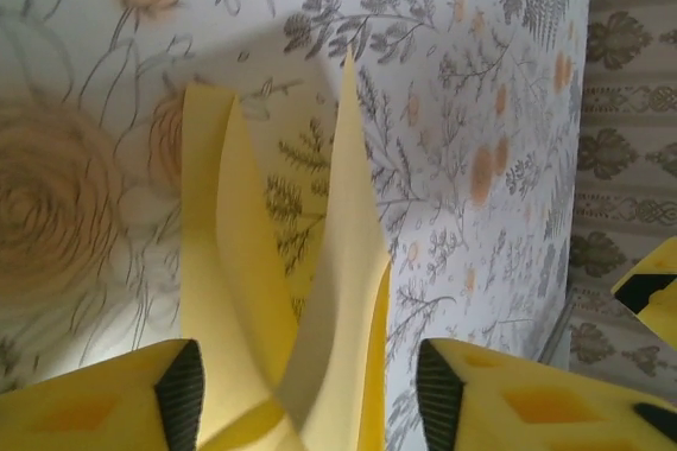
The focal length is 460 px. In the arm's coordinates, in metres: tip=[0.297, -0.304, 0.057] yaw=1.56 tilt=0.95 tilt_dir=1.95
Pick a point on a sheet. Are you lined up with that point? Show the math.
Sheet: pixel (68, 18)
Going straight down, the gripper lands at: (185, 313)
Error right in the picture ~ -0.025 m
Error up in the picture ~ 0.069 m
Picture right, in the arm's axes = (cos(yaw), sin(yaw)) = (cos(1.56), sin(1.56)) = (0.011, 1.000)
Picture up, in the arm's axes = (-sin(yaw), cos(yaw)) = (-1.000, 0.011)
Move = error right * picture right + error up * picture up = -0.025 * (0.011, 1.000) + 0.069 * (-1.000, 0.011) = (-0.069, -0.024) m
New position = tip + move = (0.297, -0.304) + (-0.069, -0.024) = (0.228, -0.328) m
Length of the move = sqrt((-0.069)**2 + (-0.024)**2) = 0.073 m
Lined up (within 0.02 m)? 0.073 >= 0.02, so no
